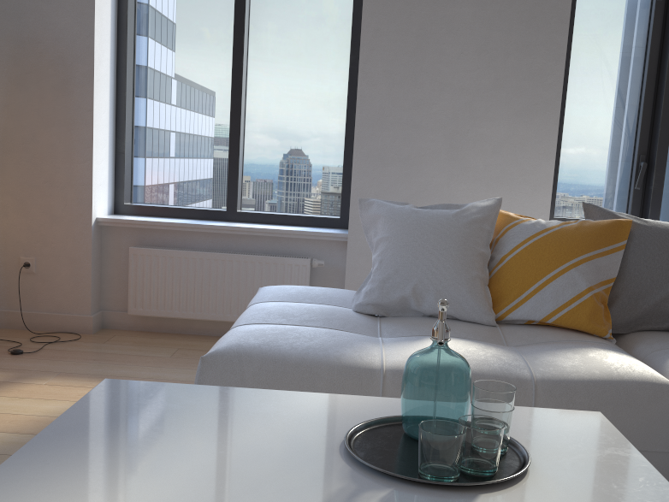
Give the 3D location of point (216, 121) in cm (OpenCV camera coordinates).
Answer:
(-66, -72, 426)

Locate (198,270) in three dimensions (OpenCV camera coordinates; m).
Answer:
(-0.70, 0.10, 3.93)

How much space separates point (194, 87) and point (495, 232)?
2152 mm

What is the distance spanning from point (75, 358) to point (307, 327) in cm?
153

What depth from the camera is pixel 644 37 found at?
4130 millimetres

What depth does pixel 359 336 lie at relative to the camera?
232 cm

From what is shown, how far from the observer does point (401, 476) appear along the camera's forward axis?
119 cm

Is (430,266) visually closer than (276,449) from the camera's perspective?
No

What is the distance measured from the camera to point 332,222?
13.7 feet

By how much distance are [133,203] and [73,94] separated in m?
0.74

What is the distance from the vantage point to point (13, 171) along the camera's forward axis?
12.7 ft

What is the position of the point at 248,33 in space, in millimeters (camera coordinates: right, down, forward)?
(-469, -1185, 4202)

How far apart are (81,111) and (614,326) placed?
8.87ft

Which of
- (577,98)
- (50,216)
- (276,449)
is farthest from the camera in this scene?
(577,98)

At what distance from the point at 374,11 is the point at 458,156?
81 centimetres

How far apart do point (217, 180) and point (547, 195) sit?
5.89 ft

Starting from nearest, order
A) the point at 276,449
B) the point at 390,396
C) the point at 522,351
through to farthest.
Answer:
the point at 276,449 < the point at 390,396 < the point at 522,351

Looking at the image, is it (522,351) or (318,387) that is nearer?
(318,387)

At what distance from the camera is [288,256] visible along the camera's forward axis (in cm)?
393

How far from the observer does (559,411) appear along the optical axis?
5.32 feet

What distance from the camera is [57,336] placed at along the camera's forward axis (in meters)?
3.84

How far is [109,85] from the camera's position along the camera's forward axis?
402 cm
